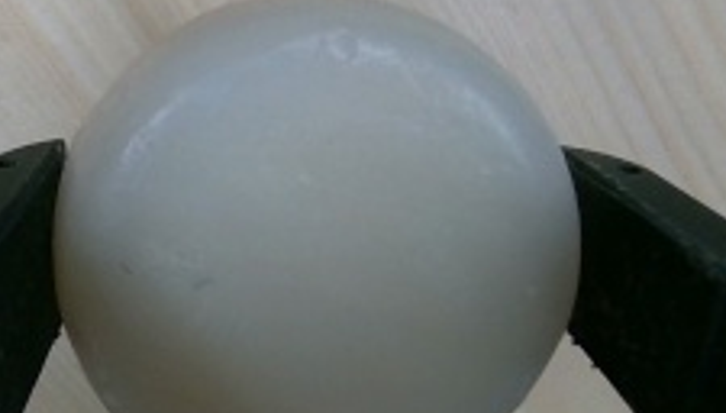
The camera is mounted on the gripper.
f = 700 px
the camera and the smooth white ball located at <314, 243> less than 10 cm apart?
yes

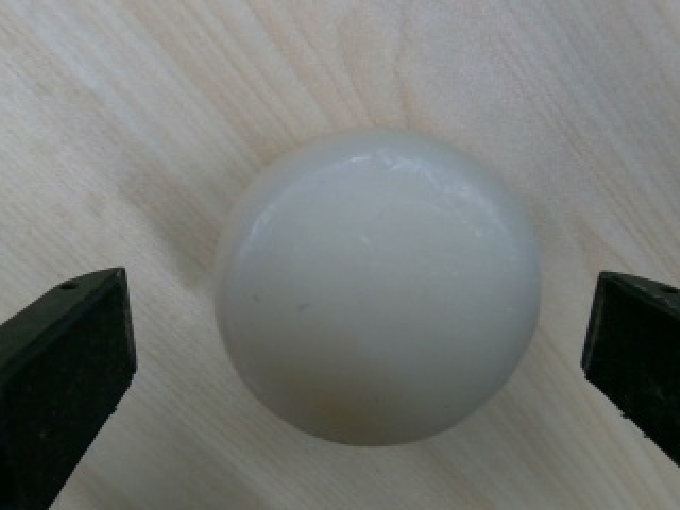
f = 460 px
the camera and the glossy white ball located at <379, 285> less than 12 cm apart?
yes

